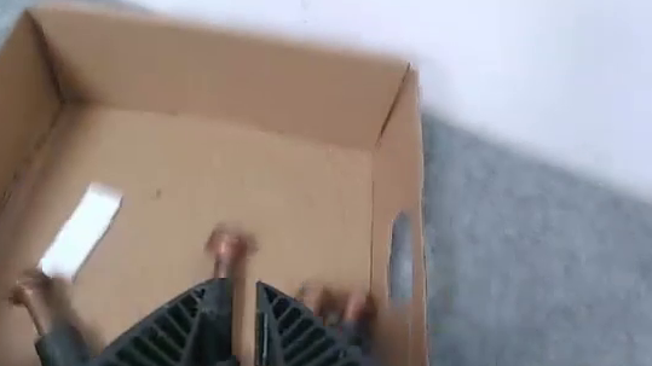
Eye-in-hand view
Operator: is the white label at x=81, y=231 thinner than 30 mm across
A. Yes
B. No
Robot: A
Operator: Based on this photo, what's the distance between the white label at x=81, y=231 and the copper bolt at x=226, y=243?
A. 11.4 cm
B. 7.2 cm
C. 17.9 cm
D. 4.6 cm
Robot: B
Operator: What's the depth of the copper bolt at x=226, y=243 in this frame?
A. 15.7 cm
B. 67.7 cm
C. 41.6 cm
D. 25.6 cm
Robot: D
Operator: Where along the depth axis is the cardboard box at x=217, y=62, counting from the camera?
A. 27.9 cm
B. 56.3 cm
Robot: A
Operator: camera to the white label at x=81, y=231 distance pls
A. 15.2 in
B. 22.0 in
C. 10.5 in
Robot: C
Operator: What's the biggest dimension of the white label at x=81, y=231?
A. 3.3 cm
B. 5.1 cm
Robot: B
